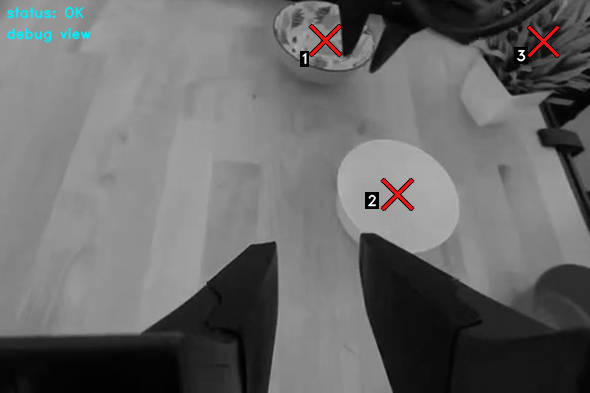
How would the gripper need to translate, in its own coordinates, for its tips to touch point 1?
right by 0.049 m, then up by 0.052 m, then forward by 0.437 m
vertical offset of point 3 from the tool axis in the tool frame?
up by 0.053 m
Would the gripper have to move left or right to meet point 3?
right
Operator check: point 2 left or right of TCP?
right
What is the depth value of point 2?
0.415 m
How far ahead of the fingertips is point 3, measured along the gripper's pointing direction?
0.321 m
